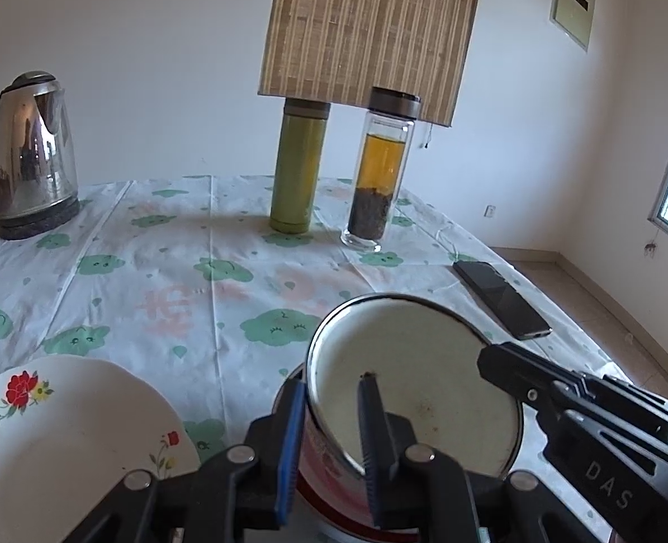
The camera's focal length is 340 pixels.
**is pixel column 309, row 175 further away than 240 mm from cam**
Yes.

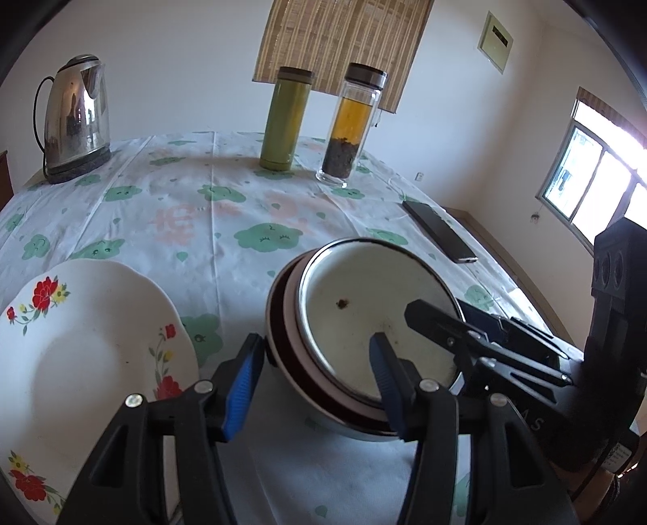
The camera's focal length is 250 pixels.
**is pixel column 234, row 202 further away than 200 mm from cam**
Yes.

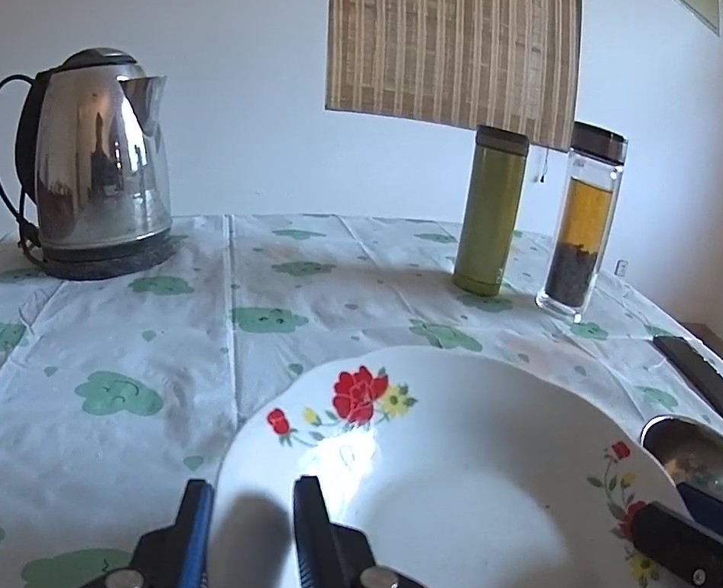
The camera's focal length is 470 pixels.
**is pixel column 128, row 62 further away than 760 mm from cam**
No.

